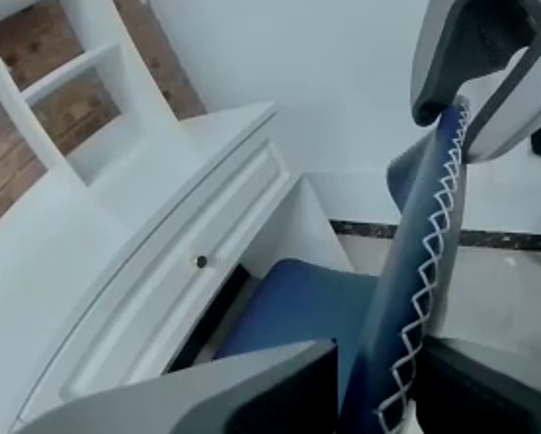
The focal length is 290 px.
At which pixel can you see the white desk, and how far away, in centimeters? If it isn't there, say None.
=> <151, 259>, 42 cm
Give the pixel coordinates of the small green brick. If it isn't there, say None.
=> None
